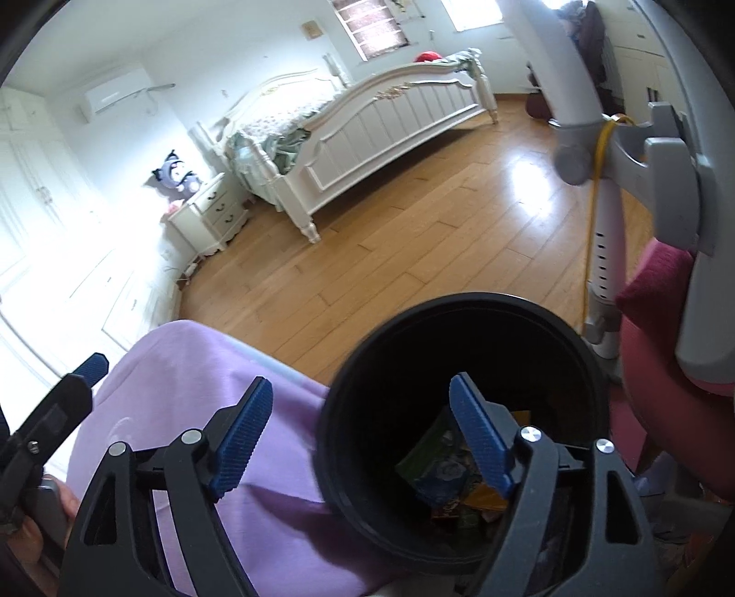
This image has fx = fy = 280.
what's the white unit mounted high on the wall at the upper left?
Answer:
It's a wall-mounted air conditioner.
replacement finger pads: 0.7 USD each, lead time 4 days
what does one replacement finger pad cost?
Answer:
One replacement finger pad costs 0.7 USD.
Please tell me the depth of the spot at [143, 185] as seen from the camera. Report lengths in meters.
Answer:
1.99
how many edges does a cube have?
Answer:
12 edges
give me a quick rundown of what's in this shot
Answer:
A gripper with blue pads is held over a black bin with some trash in it, next to purple fabric, in a bedroom with a wood floor and a white bed.
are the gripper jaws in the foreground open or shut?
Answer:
open
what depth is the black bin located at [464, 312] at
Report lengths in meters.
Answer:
0.29
